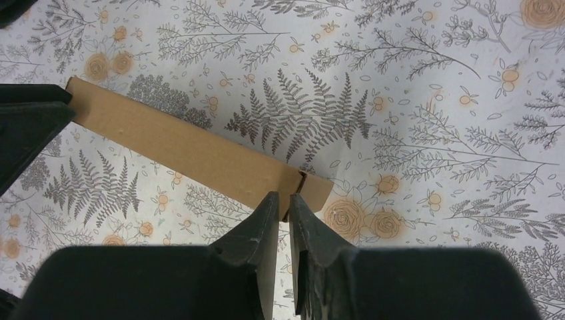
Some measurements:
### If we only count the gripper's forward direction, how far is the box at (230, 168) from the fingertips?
0.027 m.

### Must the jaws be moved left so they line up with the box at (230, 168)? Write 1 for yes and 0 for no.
1

